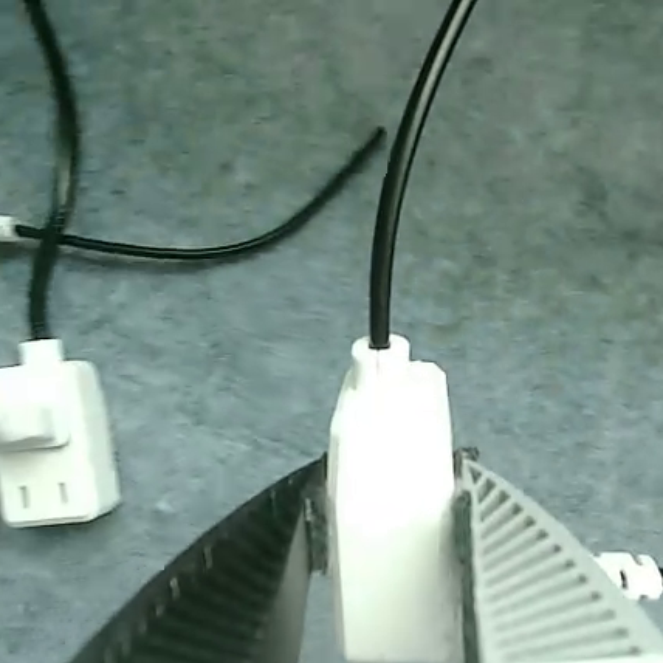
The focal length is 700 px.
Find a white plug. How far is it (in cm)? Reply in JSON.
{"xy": [391, 513], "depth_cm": 11.9}
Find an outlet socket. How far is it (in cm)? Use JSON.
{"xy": [44, 479], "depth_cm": 21.3}
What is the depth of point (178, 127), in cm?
22.1
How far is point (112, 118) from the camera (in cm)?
22.3
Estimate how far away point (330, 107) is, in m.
0.218
